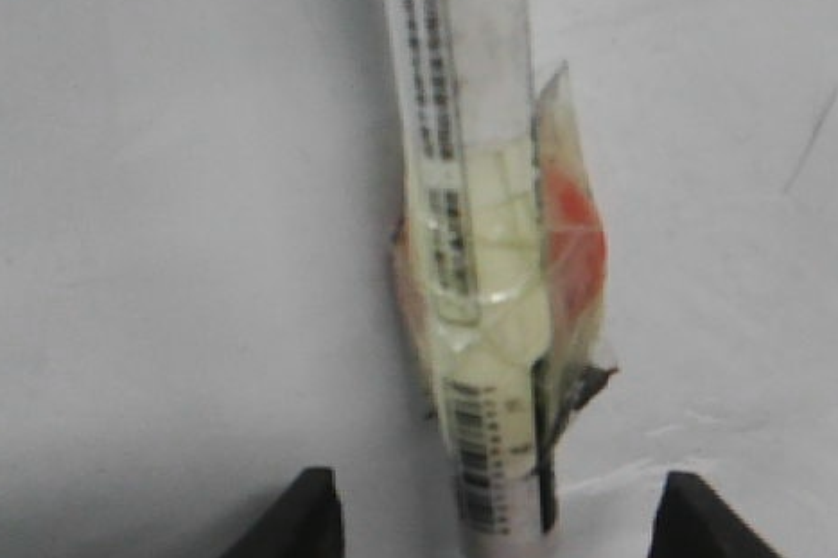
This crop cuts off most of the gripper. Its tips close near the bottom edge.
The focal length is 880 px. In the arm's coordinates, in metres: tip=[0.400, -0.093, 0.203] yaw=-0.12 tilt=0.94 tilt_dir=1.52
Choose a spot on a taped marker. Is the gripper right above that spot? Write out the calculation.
Taped marker: pixel (471, 300)
Going straight down, the gripper lands at: (494, 533)
Gap right in the picture ≈ 0.000 m
Gap up in the picture ≈ 0.010 m
Picture right, in the arm's axes = (cos(yaw), sin(yaw)) = (cos(-0.12), sin(-0.12)) = (0.993, -0.120)
Picture up, in the arm's axes = (-sin(yaw), cos(yaw)) = (0.120, 0.993)
Move = gap right × picture right + gap up × picture up = 0.000 × (0.993, -0.120) + 0.010 × (0.120, 0.993) = (0.001, 0.010) m
Goal = tip + move = (0.400, -0.093) + (0.001, 0.010) = (0.401, -0.083) m
Distance to move = √(0.001² + 0.010²) = 0.010 m
Lined up (within 0.02 m)? 0.010 < 0.02, so yes
